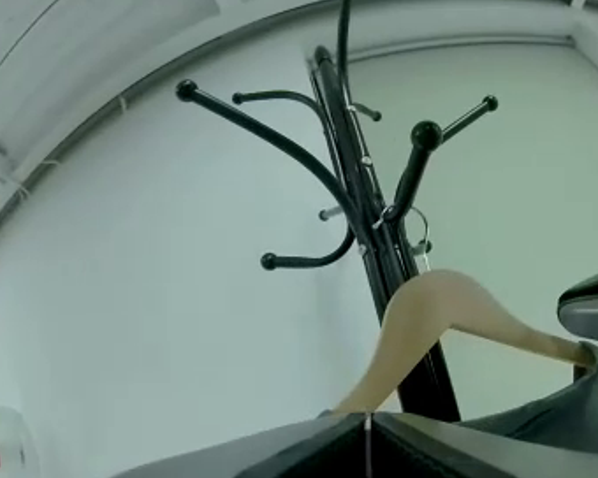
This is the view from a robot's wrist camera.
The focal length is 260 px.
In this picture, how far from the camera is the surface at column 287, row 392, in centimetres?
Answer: 50.4 cm.
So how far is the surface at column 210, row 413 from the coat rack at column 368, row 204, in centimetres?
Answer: 59.5 cm.
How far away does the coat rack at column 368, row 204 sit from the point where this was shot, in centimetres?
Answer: 27.0 cm.
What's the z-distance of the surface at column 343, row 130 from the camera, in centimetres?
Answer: 33.4 cm.
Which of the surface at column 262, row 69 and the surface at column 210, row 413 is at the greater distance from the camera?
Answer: The surface at column 262, row 69.
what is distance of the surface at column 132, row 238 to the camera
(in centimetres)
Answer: 89.2 cm.
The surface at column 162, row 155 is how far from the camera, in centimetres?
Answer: 103.2 cm.
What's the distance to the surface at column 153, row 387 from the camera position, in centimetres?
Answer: 63.3 cm.
